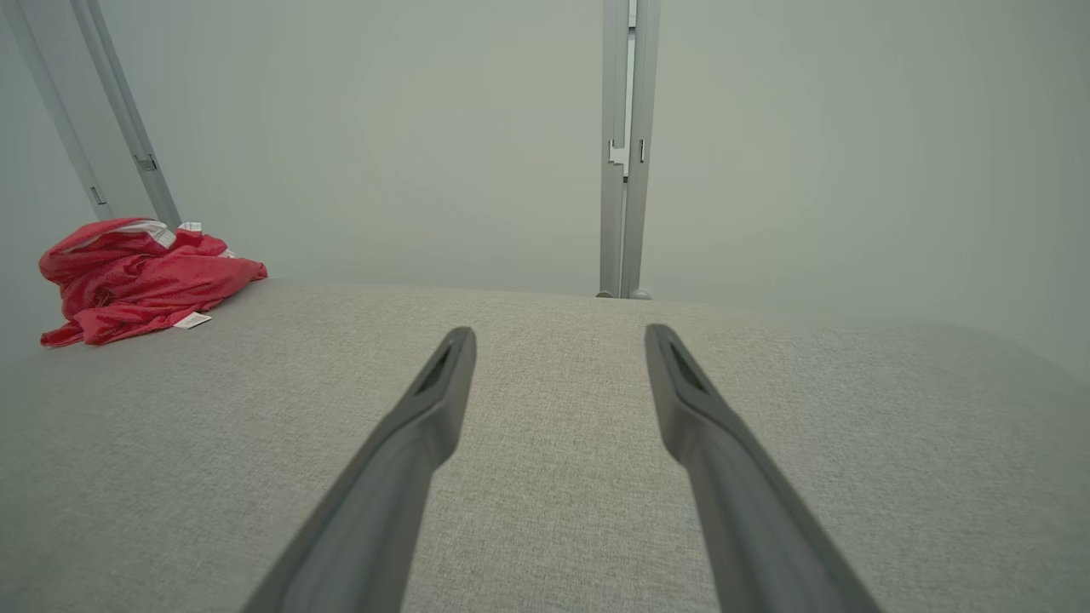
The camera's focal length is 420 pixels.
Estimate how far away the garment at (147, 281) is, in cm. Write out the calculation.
True span ≈ 12.4 cm
Endpoints: (131, 218), (159, 328)
Apparent span = √((159 - 131)² + (328 - 218)²) = 114 px
Depth = focal length × true span / apparent span = 420 × 12.4 / 114 = 45.7 cm
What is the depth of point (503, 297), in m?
0.494
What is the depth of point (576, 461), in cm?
25.9
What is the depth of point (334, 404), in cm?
31.4
